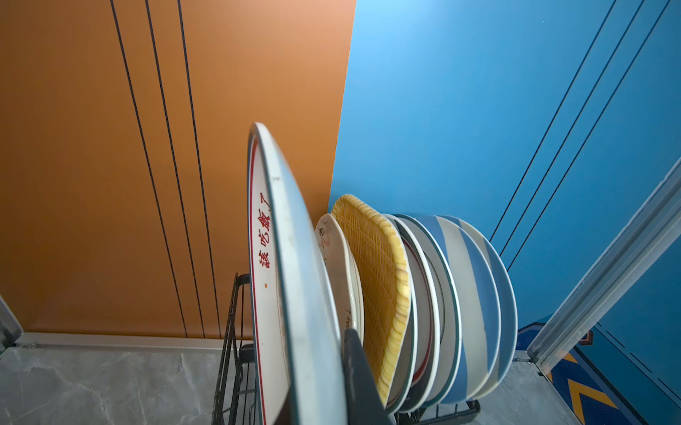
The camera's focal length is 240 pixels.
[request] Am I right that the yellow woven tray at (375, 279) is closer to the camera than the surface at (184, 34), or not? (yes/no)
[reply] yes
[request] What's the spatial distance between the surface at (281, 258) and the yellow woven tray at (375, 279), in inches? A rough figure will do.
[reply] approx. 7 inches
[request] Which one is farther, camera-wise: the surface at (191, 345) or the surface at (399, 370)?
[reply] the surface at (191, 345)
[request] farther from camera: the surface at (435, 390) than the surface at (353, 113)? (yes/no)
[reply] no
